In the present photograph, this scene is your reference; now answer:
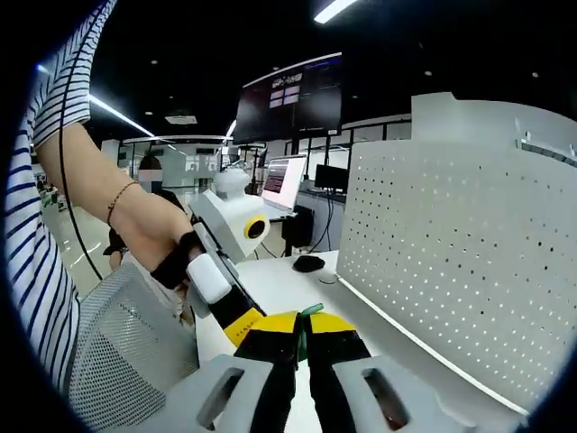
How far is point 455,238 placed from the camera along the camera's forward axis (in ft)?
0.742

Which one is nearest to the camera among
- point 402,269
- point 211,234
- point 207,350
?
point 211,234

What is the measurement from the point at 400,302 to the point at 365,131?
457.6cm

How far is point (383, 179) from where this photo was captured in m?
0.368

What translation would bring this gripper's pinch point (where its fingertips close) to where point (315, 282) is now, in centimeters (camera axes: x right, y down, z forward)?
(3.0, 11.0, 37.0)

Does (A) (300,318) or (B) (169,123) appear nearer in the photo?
(A) (300,318)

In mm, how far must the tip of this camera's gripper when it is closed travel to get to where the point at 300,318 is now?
26

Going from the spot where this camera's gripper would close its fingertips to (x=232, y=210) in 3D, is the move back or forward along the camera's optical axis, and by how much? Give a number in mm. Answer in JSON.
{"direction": "forward", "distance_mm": 42}

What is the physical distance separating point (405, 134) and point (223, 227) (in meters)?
4.052

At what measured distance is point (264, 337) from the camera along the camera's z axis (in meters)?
0.071

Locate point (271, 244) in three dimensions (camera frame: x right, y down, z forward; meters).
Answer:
(-0.410, 0.328, 2.764)

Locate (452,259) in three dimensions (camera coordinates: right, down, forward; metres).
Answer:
(0.245, 0.061, 0.231)

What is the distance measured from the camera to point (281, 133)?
70.0cm

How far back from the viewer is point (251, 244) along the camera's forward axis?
0.649ft

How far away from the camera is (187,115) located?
3680 millimetres

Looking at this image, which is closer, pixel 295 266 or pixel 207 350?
pixel 207 350

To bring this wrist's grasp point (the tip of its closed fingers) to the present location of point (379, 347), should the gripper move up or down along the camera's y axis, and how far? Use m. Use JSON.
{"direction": "down", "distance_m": 0.177}

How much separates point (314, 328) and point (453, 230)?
0.281 metres

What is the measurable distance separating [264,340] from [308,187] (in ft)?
11.674

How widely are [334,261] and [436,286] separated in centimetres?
40.6

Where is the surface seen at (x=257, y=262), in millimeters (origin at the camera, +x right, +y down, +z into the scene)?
(-133, 130, 580)

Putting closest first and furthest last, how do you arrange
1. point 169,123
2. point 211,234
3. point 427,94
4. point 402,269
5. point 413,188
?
point 211,234 < point 413,188 < point 402,269 < point 427,94 < point 169,123

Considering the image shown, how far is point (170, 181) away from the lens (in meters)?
4.628

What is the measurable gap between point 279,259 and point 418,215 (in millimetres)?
450

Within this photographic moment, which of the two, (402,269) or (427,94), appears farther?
(427,94)

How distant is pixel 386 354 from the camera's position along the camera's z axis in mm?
255

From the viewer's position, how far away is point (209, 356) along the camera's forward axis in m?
0.225
